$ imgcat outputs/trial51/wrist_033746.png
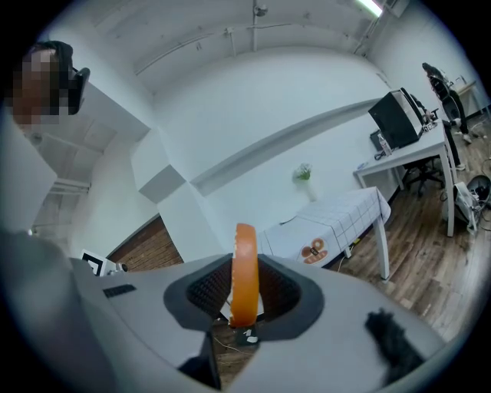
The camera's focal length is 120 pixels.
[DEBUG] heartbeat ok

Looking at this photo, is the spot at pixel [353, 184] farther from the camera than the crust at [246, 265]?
Yes.
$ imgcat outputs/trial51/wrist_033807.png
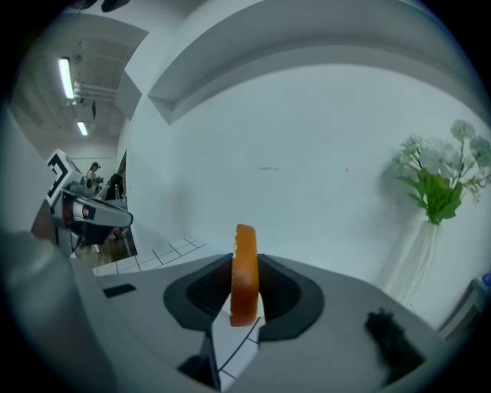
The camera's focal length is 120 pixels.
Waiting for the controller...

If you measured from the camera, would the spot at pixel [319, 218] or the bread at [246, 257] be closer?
The bread at [246, 257].
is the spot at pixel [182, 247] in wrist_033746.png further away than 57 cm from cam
Yes.
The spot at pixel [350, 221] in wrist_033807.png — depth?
19.4 cm.
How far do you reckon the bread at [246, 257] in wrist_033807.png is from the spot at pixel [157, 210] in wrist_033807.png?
65.1 cm.
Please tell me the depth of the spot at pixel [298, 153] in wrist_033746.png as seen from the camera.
108.7 cm.
